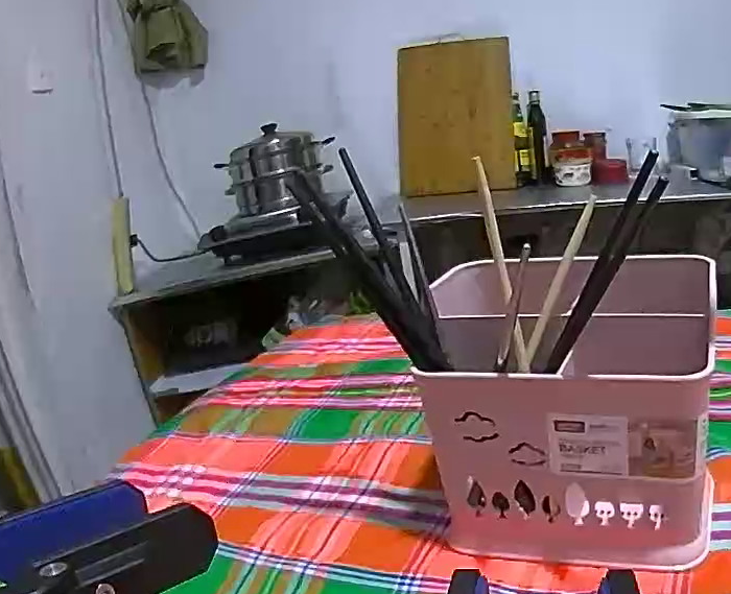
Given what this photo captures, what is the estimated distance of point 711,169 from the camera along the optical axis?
4.902 ft

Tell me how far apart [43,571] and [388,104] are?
1.793m

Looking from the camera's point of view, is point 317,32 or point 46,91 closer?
point 46,91

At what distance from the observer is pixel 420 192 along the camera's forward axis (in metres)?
1.808

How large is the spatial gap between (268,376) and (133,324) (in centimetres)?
106.8

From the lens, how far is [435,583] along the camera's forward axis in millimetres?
311

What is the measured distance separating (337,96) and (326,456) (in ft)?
5.015

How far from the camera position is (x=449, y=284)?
1.203 feet

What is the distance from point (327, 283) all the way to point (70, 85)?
853 millimetres

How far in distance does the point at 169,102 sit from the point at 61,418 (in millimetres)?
1005

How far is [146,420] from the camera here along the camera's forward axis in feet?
5.422

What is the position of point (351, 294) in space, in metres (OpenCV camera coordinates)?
(-0.033, -0.005, 1.520)

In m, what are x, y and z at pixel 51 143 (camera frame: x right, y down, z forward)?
(-0.758, -0.388, 1.372)

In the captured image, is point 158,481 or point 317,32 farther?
point 317,32

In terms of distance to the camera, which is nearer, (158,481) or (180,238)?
(158,481)

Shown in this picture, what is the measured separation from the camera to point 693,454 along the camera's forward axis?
0.259 metres

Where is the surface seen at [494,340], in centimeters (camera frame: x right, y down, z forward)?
(6.8, 2.3, 33.7)

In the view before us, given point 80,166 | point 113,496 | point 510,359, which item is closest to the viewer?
point 113,496

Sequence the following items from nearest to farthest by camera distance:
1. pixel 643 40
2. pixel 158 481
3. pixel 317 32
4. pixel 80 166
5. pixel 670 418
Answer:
pixel 670 418
pixel 158 481
pixel 80 166
pixel 643 40
pixel 317 32

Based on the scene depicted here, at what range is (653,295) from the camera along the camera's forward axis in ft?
1.081

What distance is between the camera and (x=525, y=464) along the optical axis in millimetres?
302

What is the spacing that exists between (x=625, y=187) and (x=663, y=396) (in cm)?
139.3

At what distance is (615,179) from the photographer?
1598mm
